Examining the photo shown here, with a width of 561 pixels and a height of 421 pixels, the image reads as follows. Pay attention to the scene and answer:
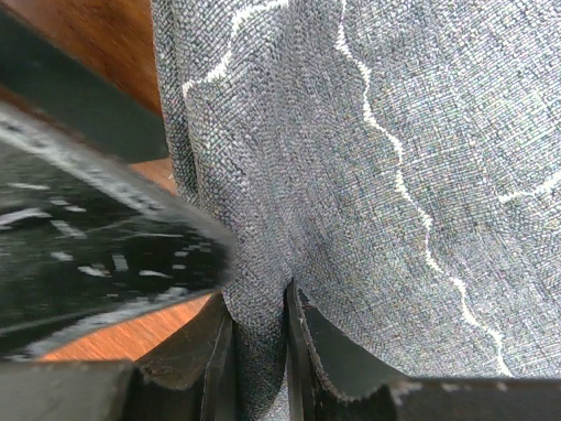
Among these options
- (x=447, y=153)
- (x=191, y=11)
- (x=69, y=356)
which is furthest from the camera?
(x=69, y=356)

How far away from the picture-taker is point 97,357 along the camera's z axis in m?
0.18

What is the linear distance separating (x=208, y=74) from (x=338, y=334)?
67 mm

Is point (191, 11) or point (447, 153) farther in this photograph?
point (447, 153)

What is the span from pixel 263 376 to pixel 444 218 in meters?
0.07

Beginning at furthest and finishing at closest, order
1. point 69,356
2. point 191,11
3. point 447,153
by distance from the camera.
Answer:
point 69,356, point 447,153, point 191,11

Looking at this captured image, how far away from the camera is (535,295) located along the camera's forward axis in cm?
12.8

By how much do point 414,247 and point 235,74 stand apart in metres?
0.07

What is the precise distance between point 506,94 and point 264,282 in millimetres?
81

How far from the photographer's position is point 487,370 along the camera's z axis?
0.445 ft

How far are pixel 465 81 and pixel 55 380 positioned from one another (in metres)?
0.12

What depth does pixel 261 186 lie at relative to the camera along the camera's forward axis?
0.12 m

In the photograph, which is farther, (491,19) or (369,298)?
(369,298)

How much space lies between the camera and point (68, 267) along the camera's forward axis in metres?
0.07

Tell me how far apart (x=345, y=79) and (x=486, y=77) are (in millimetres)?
37

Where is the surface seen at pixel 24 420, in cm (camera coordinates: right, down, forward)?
(-1.9, 1.5, 3.0)

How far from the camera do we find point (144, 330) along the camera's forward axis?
0.567ft

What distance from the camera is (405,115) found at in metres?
0.12

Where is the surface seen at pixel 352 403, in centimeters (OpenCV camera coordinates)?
(0.7, 1.9, 4.1)

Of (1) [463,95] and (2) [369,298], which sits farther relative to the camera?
(2) [369,298]

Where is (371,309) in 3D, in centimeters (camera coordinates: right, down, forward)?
(3.0, 3.2, 14.1)

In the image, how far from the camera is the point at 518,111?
117 millimetres

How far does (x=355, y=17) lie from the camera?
115 mm
